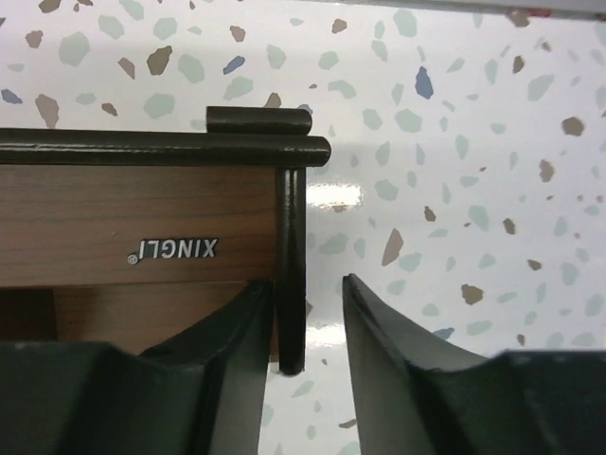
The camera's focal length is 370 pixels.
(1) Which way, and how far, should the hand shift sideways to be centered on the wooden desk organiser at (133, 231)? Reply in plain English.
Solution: From here, 5.4 centimeters left.
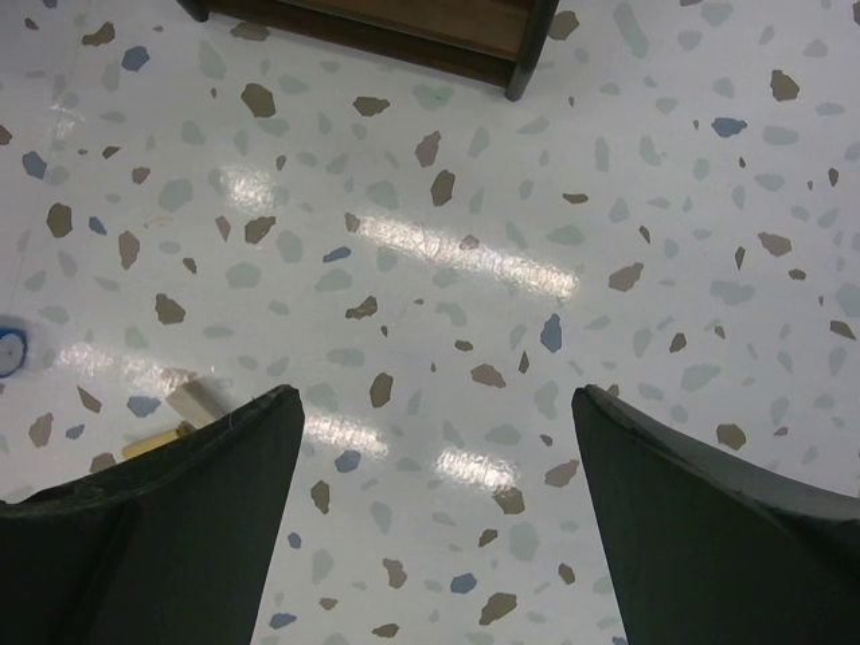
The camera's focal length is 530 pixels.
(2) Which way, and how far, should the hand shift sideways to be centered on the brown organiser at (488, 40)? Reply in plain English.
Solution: From here, 2.4 centimeters right.
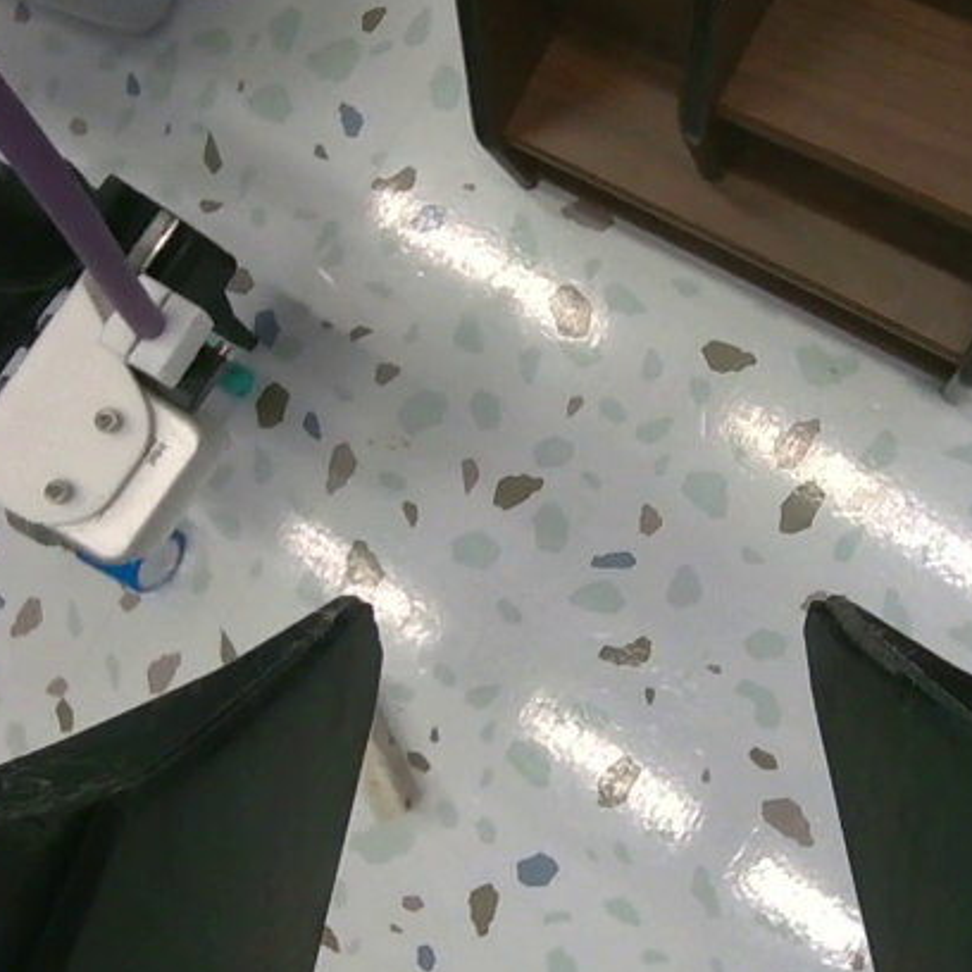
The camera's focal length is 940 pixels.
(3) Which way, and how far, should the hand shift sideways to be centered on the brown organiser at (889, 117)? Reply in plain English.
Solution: From here, 7.9 centimeters right.
